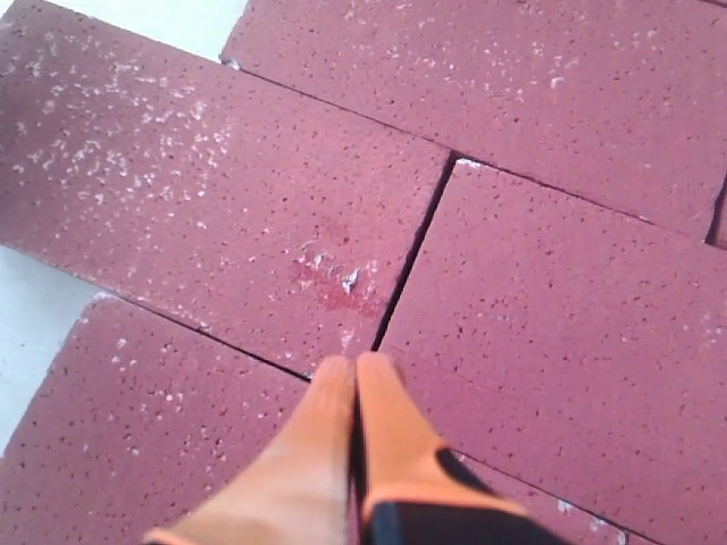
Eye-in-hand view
(1) how far away is the spot at 148,427 from the camera in this shot
Answer in centimetres.
Solution: 23.4 cm
(2) What's the depth to the spot at 641,246 (centimetres)?
Solution: 24.2 cm
(3) the depth at the spot at 304,509 (centimetres)?
Solution: 6.5 cm
